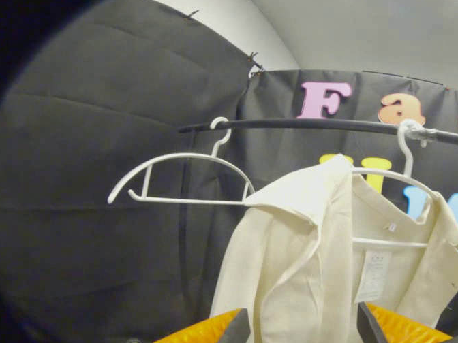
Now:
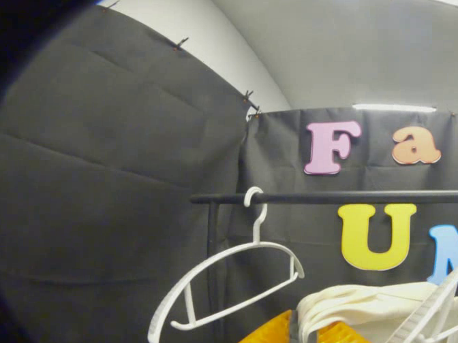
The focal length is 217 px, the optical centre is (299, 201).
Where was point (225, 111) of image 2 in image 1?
[228, 69]
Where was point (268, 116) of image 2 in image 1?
[268, 74]
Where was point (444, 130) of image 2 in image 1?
[435, 101]
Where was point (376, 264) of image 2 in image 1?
hidden
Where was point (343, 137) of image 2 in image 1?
[334, 95]
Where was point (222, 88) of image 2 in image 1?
[227, 49]
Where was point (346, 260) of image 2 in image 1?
hidden
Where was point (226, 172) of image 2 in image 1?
hidden
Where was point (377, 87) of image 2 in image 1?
[384, 56]
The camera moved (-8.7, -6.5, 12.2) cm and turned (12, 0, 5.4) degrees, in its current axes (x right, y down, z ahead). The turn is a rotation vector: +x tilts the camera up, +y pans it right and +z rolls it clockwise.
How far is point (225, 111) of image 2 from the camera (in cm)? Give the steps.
Same point in image 1: (228, 69)
Lens distortion: too large to triangulate
Depth ≈ 105.6 cm
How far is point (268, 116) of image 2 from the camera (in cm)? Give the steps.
Same point in image 1: (268, 74)
Lens distortion: too large to triangulate
Depth ≈ 122.2 cm
